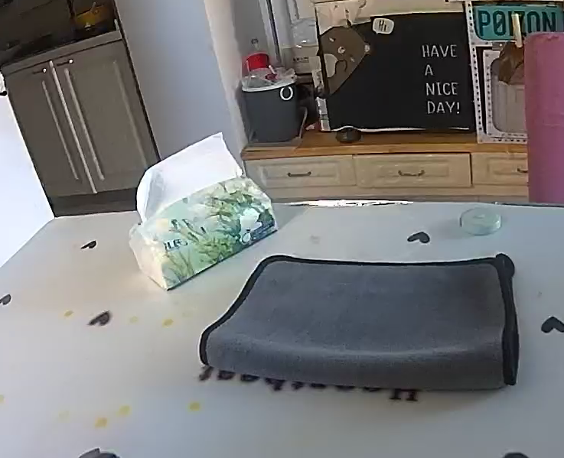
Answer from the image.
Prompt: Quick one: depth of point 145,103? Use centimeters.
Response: 254.2 cm

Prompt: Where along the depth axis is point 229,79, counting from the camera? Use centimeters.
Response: 241.6 cm

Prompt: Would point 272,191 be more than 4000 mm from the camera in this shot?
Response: no

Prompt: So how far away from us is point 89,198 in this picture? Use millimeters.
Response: 3031 mm

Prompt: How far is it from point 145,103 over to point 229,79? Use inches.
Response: 16.5 in

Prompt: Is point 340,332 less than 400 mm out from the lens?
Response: no

